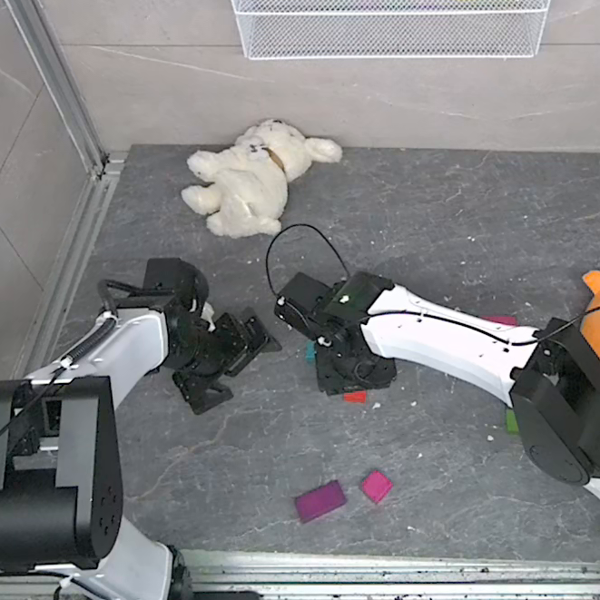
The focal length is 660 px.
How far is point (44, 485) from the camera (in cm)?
46.6
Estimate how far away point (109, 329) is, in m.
0.593
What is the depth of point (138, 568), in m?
0.596
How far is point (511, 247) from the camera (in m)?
1.098
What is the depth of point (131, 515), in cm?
83.6
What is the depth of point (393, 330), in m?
0.660
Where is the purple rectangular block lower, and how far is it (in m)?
(312, 504), 0.837 m
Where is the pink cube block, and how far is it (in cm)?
(377, 486), 84.6 cm
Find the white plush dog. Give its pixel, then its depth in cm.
(240, 192), 104.3 cm
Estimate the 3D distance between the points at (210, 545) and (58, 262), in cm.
58.1
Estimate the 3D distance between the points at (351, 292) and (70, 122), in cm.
73.4
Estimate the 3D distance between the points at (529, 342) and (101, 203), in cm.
88.8
